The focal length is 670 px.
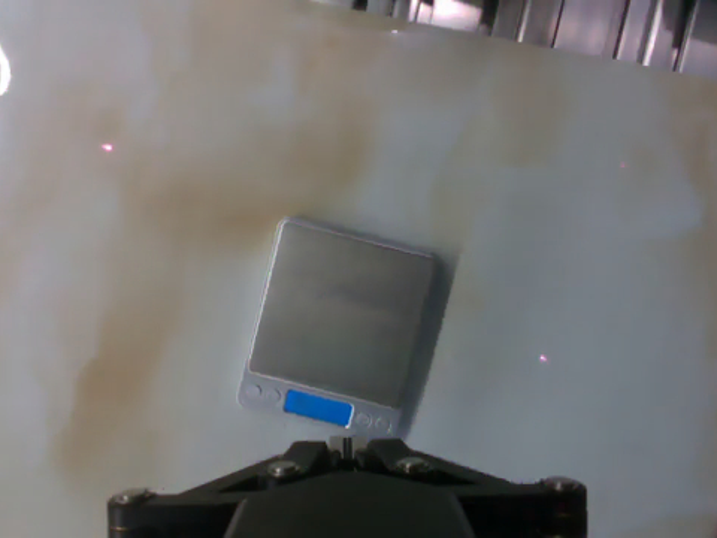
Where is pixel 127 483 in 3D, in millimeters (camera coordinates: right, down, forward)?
(-153, 142, 451)

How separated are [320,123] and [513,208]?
0.135 metres

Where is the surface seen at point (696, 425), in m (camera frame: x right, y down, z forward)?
(0.217, 0.100, 0.435)

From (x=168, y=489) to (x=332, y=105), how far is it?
10.79 inches

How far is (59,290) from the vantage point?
445mm

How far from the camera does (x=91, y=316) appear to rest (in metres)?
0.445

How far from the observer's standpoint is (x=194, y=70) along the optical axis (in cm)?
43.2

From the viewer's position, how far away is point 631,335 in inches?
17.02

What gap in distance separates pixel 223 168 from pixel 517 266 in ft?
0.655

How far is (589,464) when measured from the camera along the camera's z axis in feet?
1.441

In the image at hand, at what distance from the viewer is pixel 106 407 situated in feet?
1.473

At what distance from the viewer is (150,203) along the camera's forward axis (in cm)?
43.9

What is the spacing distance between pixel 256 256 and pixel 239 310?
0.037 meters

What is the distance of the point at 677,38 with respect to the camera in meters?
0.422

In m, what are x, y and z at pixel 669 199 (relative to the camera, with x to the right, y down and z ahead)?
(0.196, -0.044, 0.426)

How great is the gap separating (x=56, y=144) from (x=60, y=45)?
0.063m

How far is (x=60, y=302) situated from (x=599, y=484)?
0.371m

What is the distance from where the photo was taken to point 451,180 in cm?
43.0
